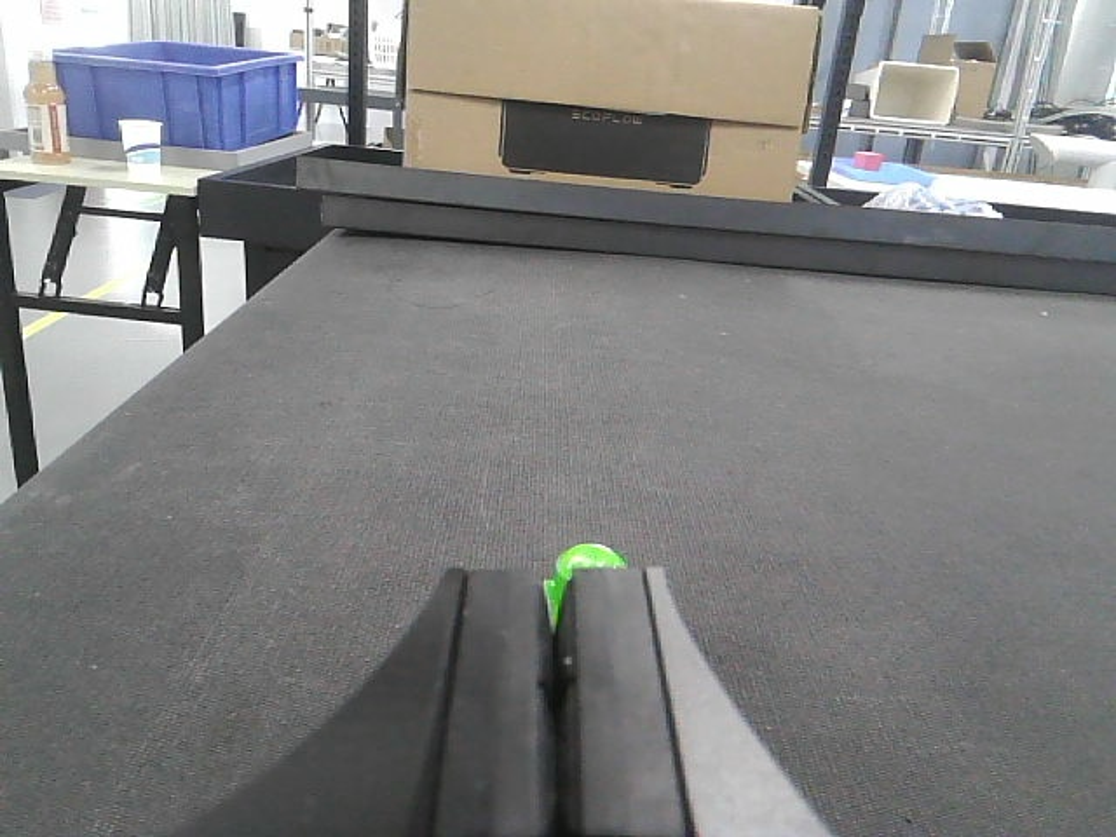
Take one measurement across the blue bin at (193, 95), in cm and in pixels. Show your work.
True size ≈ 41.6 cm
Edge pixels: (61, 86), (297, 103)
Apparent size = √((297 − 61)² + (103 − 86)²) = 237 px
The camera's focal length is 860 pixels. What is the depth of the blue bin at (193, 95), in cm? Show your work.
Distance from the camera = focal length × true size ÷ apparent size = 860 × 41.6 ÷ 237 = 151.0 cm
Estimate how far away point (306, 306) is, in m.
0.741
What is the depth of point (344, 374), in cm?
60.0
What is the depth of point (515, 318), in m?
0.752
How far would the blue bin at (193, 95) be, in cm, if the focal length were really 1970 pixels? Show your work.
Distance from the camera = focal length × true size ÷ apparent size = 1970 × 41.6 ÷ 237 = 345.8 cm
